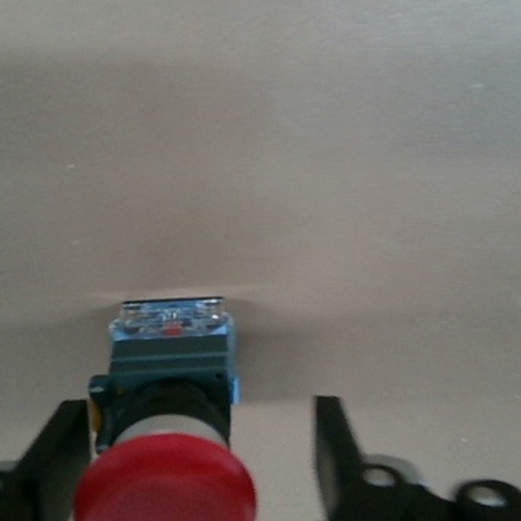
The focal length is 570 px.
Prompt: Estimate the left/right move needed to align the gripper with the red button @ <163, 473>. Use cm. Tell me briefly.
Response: Should be 0.4cm to the left.

